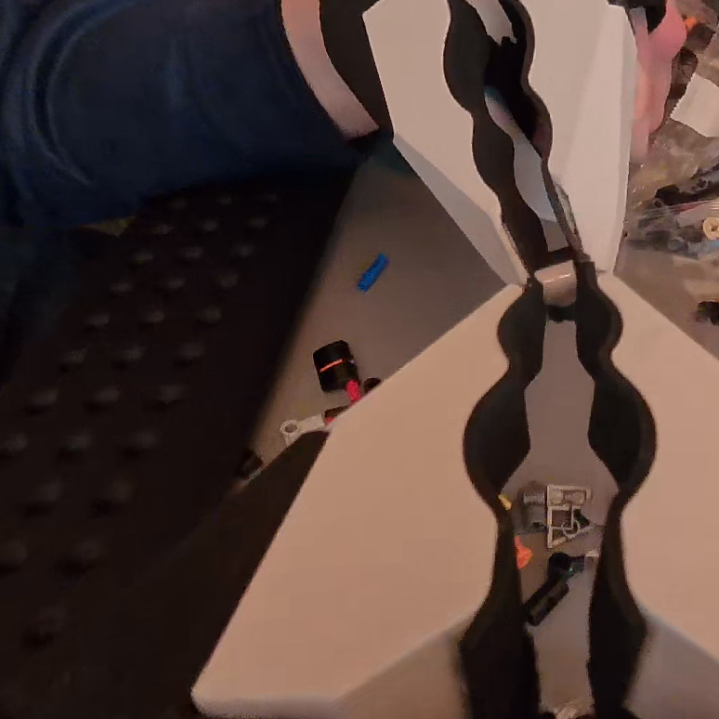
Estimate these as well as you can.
how far away is point (595, 148) from the camera in this shot
In camera coordinates, point (595, 148) has a depth of 6.1 inches.
Is the camera more than 4 inches away from point (35, 499)?
Yes.
What distance separates the black perforated mat near (6, 427) from the camera?
By my estimate, the black perforated mat near (6, 427) is 12.1 inches from the camera.
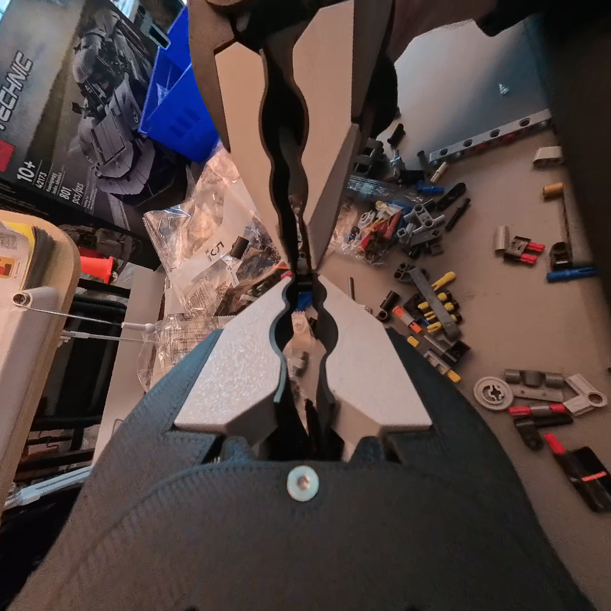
how far away is point (566, 126) from the camera in this shot
In camera coordinates, point (566, 126) has a depth of 6.0 inches.
Is the camera more than 9 inches away from the table near (516, 324)?
No.
What distance separates point (455, 337) from the camera?
By my estimate, point (455, 337) is 6.8 inches from the camera.
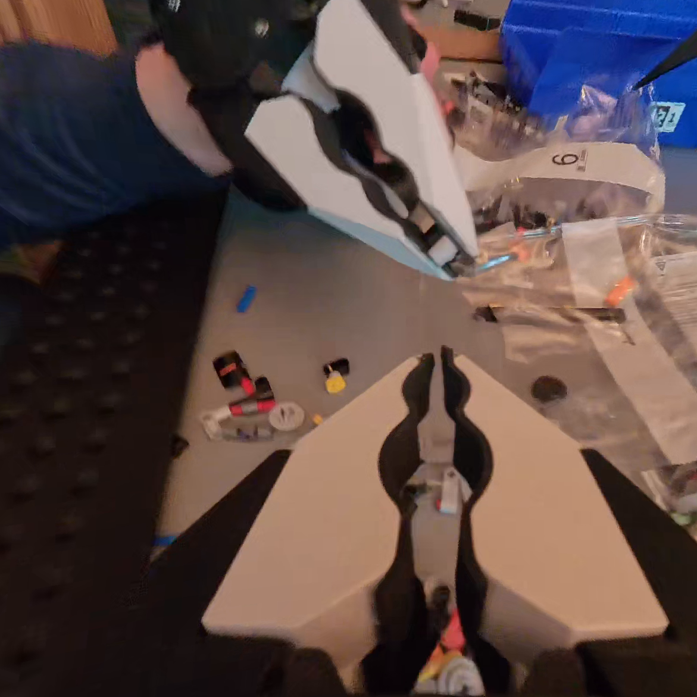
how far away is the blue sleeve near (21, 141) from the camera in this shot
In camera coordinates, the blue sleeve near (21, 141) has a depth of 13.2 inches.
Is the camera more than 9.5 inches away from the blue bin near (639, 61)?
Yes.
What distance separates the black studded mat near (21, 450) from the camera?
By my estimate, the black studded mat near (21, 450) is 9.7 inches from the camera.
